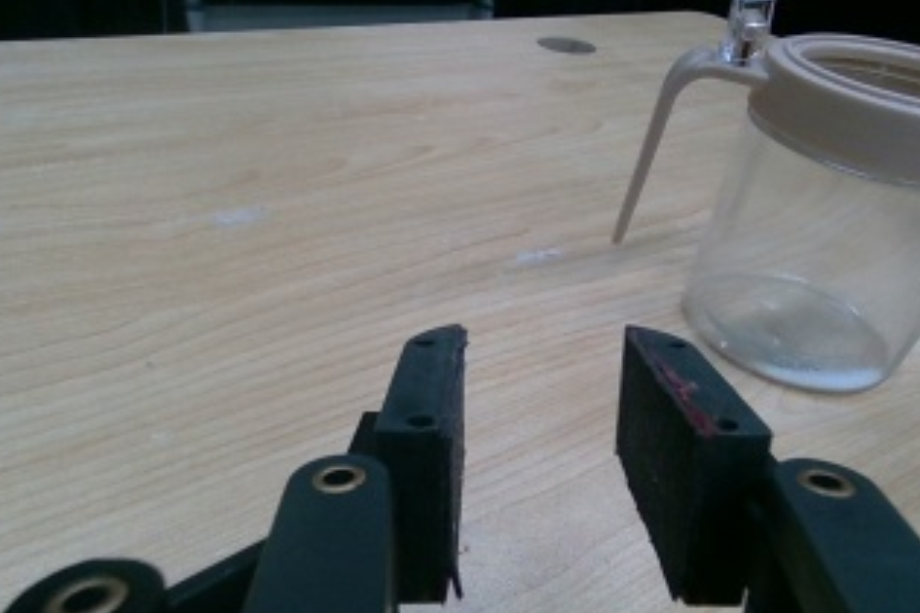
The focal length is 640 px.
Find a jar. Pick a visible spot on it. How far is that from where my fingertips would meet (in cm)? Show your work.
Where the fingertips would meet: at (536, 387), depth ≈ 11.4 cm
Jar: at (865, 214), depth ≈ 17.4 cm
Ahead = object depth - fingertip depth = 17.4 - 11.4 = 6.0 cm
Right of the fingertips ≈ 9.6 cm
Down from the fingertips ≈ -4.4 cm
Total distance = √(ahead² + right² + down²) = √(6.0² + 9.6² + (-4.4)²) = 12.1 cm
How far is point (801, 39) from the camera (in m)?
0.20
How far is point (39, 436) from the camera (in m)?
0.17
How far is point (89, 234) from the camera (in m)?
0.24
